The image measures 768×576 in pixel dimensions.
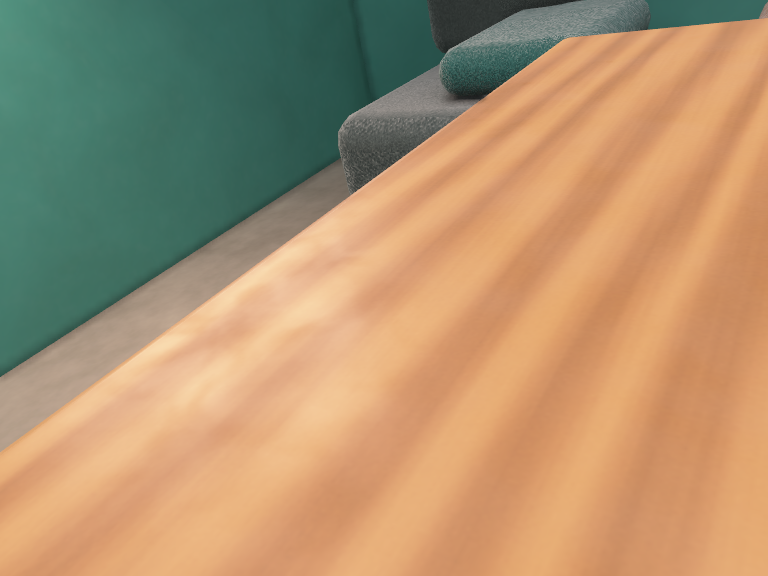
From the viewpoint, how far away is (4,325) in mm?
1756

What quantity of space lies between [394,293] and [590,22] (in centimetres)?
166.3

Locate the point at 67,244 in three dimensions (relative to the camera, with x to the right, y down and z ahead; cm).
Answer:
(-95.1, -13.1, 188.3)

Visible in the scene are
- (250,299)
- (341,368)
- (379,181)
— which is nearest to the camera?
(341,368)

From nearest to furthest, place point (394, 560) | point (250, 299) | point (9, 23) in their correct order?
point (394, 560), point (250, 299), point (9, 23)

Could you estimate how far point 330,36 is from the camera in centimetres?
279.0

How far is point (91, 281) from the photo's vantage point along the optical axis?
1.962 m

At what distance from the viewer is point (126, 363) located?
237 millimetres

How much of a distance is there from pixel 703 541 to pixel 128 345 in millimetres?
1833

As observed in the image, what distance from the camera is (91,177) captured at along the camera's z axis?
1.922 meters

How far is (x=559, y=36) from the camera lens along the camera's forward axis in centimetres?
157.9

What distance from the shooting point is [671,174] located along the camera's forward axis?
29.0 centimetres

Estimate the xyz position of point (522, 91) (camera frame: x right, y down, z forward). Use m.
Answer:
(0.104, -0.147, 0.470)

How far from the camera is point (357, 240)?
293 mm

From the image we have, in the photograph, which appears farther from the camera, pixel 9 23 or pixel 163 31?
pixel 163 31

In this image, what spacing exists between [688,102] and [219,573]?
364 millimetres

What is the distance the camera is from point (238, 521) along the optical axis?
15.9cm

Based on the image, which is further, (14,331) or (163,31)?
(163,31)

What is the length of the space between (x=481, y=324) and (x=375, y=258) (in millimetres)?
74

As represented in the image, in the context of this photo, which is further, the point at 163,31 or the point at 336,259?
the point at 163,31

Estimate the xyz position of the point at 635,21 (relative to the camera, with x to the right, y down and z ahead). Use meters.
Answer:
(0.720, -0.763, 1.796)

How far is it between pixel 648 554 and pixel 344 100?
295.8 cm

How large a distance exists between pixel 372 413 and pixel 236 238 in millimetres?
2220
